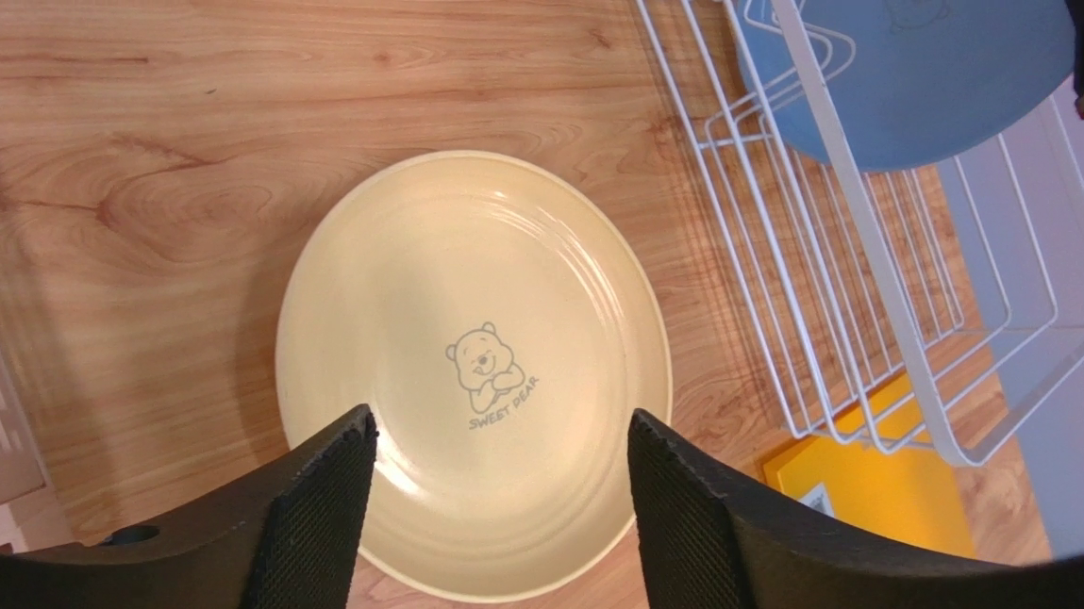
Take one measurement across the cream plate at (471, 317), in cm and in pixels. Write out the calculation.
Real size ≈ 20.0 cm
Edge pixels: (354, 189), (600, 557)
Size in the image = √((600 - 354)² + (557 - 189)²) = 443 px
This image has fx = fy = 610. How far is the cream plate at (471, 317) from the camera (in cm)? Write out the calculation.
Depth = focal length · real size / size in the image = 610 · 20.0 / 443 = 27.5 cm
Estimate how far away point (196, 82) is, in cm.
24.9
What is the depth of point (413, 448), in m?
0.270
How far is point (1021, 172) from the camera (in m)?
0.568
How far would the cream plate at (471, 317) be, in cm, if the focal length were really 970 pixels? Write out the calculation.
Depth = focal length · real size / size in the image = 970 · 20.0 / 443 = 43.8 cm
